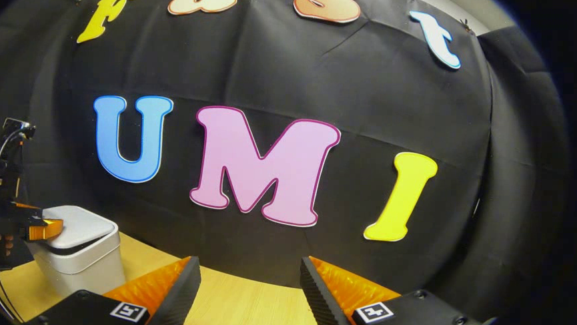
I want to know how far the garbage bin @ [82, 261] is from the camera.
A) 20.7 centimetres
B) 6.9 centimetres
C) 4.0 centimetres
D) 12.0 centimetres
A) 20.7 centimetres
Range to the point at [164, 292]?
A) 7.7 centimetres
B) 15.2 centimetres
A) 7.7 centimetres
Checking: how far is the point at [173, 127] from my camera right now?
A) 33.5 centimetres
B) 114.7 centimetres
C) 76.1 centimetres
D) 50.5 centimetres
D) 50.5 centimetres
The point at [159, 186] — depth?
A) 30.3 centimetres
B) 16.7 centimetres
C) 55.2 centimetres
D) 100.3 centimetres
C) 55.2 centimetres
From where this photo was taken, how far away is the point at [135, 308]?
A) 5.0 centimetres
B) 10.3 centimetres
A) 5.0 centimetres
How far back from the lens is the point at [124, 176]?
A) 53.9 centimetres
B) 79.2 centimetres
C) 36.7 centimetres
A) 53.9 centimetres
